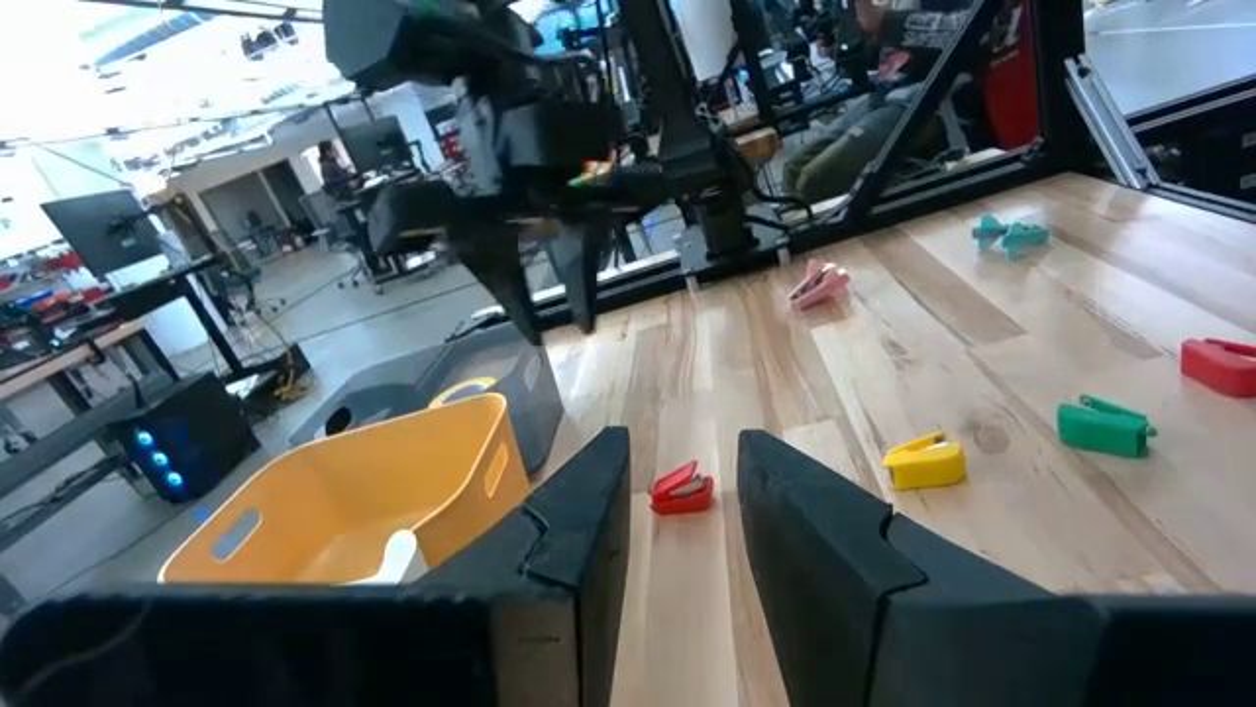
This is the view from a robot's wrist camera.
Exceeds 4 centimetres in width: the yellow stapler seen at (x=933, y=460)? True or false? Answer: False
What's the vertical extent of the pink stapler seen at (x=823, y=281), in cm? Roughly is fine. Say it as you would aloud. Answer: Two centimetres
